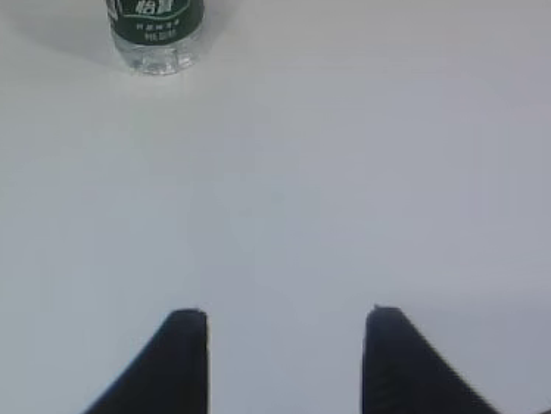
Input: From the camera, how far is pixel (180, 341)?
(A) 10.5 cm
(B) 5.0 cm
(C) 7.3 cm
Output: A
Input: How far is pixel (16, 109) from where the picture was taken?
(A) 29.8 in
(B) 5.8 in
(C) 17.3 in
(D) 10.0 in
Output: C
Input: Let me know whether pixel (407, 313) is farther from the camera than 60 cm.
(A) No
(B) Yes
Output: A
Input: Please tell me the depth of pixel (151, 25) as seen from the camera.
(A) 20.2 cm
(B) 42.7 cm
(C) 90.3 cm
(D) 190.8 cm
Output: B
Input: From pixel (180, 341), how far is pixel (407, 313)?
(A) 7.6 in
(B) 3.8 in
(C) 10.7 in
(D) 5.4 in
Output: C
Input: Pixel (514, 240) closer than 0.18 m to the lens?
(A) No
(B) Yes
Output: A
